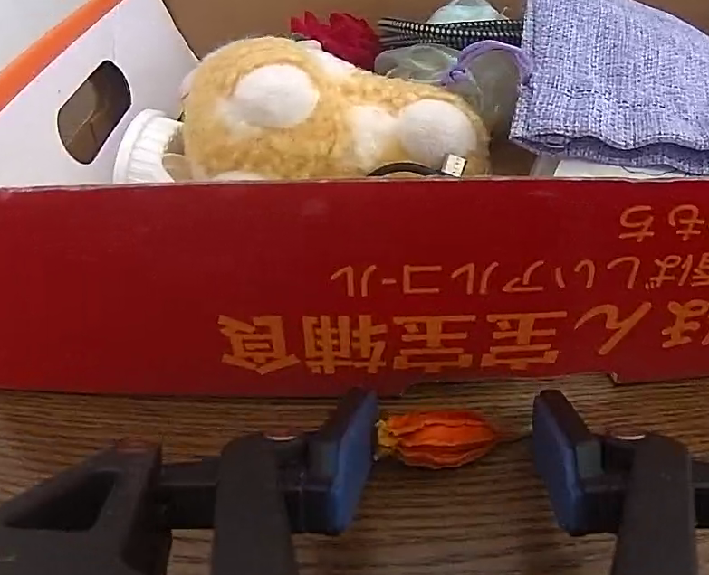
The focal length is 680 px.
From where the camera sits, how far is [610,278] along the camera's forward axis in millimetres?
152

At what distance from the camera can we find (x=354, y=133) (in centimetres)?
20.7

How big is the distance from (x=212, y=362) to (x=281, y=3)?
231mm

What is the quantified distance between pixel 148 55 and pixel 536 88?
197mm

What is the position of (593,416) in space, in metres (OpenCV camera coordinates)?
(0.064, 0.036, 0.175)

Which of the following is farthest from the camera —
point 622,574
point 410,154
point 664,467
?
point 410,154

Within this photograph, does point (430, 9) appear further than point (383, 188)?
Yes

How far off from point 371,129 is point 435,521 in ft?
0.389

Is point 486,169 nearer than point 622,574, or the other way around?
point 622,574

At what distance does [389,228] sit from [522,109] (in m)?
0.082

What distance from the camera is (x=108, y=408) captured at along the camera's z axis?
0.188 metres

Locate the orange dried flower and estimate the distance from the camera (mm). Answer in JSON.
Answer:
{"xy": [437, 438], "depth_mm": 159}

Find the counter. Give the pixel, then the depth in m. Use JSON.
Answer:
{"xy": [9, 448], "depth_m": 0.176}

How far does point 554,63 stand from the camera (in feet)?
0.674

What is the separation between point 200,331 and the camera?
0.168m

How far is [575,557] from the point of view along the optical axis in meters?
0.145

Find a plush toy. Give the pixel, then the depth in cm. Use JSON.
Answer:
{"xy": [318, 123], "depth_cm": 20.3}

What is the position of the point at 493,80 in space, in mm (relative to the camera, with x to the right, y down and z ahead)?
(45, -69, 213)

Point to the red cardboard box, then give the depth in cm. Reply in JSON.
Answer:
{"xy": [371, 304], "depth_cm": 15.9}

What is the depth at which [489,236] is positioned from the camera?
145mm

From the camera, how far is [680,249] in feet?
0.479
